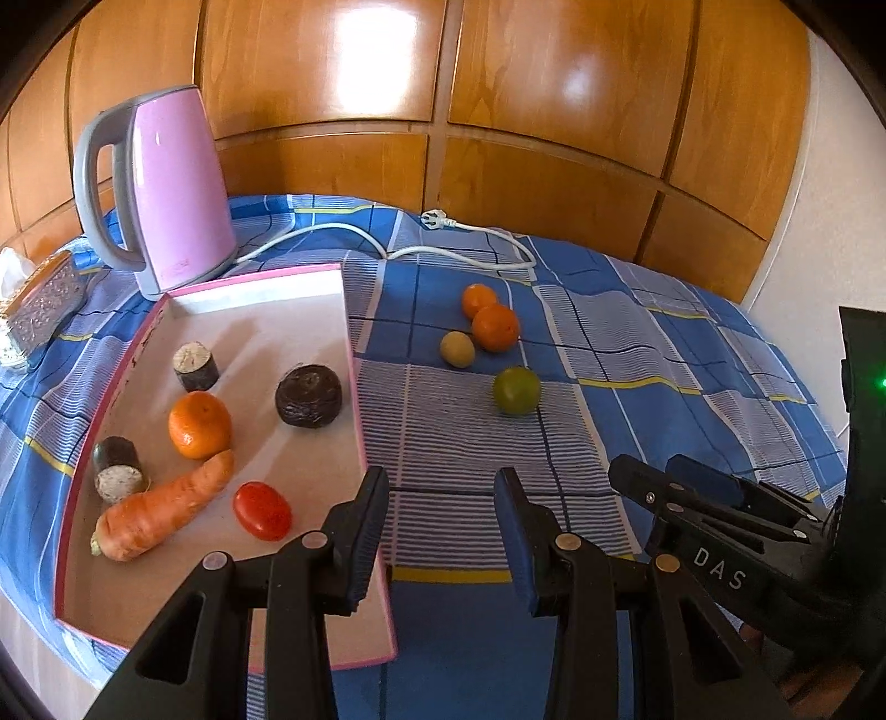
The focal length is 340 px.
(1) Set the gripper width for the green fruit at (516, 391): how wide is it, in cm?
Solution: 3.3 cm
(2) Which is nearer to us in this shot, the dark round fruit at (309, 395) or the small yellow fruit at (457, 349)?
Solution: the dark round fruit
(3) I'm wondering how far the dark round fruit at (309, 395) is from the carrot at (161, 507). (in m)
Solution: 0.108 m
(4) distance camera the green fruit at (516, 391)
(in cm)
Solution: 21.5 cm
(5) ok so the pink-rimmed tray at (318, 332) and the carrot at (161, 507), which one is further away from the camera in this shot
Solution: the pink-rimmed tray
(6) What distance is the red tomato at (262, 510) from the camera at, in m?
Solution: 0.134 m
